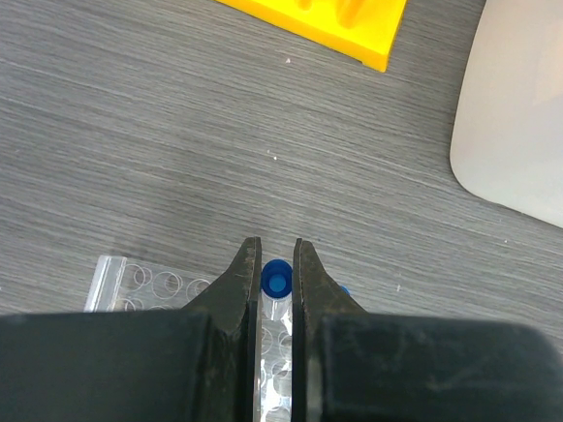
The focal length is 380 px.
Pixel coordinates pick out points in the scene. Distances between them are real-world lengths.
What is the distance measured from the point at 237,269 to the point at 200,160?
0.506 ft

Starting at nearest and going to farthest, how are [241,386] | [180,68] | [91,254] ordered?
1. [241,386]
2. [91,254]
3. [180,68]

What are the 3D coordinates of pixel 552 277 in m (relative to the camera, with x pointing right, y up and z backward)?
(0.194, -0.047, -0.270)

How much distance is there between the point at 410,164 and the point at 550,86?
101mm

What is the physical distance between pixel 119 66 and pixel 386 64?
18.5 centimetres

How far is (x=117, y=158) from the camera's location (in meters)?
0.245

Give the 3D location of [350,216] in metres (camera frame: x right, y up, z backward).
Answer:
(0.047, -0.004, -0.258)

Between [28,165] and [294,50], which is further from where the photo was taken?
[294,50]

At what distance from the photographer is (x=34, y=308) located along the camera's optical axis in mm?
227

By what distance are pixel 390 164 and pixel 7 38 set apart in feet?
0.890

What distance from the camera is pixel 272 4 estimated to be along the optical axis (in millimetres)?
256

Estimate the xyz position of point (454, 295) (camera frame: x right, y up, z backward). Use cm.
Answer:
(11.9, -5.8, -25.9)

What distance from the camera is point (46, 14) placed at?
251mm

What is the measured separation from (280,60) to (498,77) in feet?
0.462

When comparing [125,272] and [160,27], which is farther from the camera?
[160,27]

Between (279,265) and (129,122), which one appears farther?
(129,122)

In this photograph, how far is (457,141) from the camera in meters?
0.263

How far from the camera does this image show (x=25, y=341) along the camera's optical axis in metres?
0.033

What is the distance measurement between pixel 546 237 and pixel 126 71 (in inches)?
12.53

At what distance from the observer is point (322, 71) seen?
0.270 meters

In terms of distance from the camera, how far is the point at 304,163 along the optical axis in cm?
25.9

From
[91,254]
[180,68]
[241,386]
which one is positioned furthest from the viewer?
[180,68]

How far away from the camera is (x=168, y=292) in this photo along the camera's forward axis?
0.237 metres
